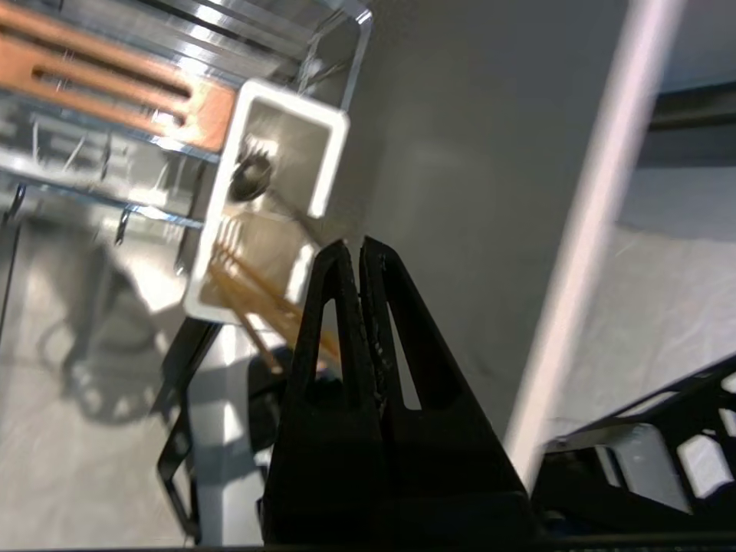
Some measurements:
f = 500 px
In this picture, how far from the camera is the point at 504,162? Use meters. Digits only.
0.233
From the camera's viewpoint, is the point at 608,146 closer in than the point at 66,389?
Yep
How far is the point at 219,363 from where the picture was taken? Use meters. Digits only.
0.704
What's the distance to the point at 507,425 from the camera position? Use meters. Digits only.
0.201
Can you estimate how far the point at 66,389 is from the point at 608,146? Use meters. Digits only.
0.926
